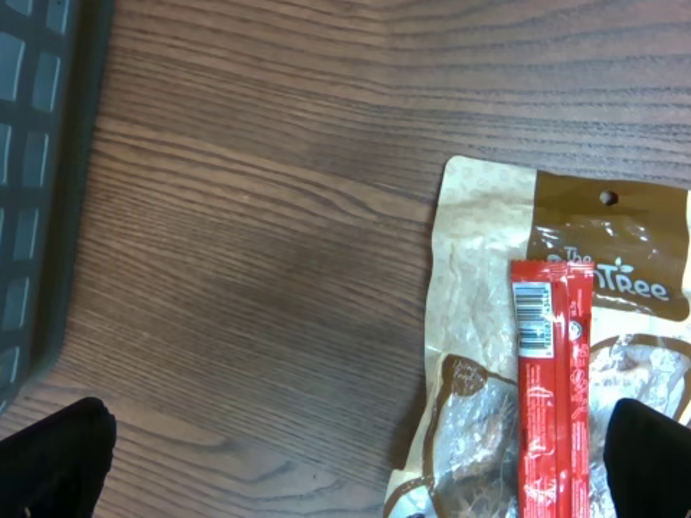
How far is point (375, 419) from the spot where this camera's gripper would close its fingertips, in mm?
171

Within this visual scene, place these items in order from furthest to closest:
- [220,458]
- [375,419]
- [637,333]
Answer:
[220,458] → [375,419] → [637,333]

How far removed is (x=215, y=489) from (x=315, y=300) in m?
0.133

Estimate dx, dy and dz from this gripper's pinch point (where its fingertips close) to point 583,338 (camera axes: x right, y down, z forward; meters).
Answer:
(0.103, 0.001, 0.105)

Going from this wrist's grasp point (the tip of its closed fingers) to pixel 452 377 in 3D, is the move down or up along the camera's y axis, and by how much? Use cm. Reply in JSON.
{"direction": "down", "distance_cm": 2.6}

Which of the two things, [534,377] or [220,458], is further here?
[220,458]

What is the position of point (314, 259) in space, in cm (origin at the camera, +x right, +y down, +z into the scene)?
(-1.7, 0.0, 25.6)

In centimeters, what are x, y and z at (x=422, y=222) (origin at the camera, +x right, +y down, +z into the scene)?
(4.0, -1.9, 24.4)

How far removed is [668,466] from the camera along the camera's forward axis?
0.068 meters

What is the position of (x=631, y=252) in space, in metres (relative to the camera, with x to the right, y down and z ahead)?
(0.129, -0.003, 0.209)

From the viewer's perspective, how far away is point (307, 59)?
249 millimetres

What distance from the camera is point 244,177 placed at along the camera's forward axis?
0.855 ft

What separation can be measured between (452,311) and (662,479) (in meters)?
0.156

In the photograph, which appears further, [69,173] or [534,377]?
[69,173]

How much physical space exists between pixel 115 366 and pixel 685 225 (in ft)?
1.039

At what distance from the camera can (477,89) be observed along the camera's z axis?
234mm

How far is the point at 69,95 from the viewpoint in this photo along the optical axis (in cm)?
24.0

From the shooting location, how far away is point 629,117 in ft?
0.727

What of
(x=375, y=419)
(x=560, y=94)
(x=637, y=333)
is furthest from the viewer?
(x=375, y=419)

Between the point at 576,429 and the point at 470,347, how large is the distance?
0.187 feet

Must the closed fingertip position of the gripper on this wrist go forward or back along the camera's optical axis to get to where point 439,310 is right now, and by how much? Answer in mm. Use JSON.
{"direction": "forward", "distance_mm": 135}

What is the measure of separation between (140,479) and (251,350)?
0.114m

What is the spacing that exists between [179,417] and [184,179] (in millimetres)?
142

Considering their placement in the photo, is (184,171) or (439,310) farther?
(184,171)

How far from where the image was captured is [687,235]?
20.9cm

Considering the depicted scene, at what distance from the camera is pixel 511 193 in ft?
0.739

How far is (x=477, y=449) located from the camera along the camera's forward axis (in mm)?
230
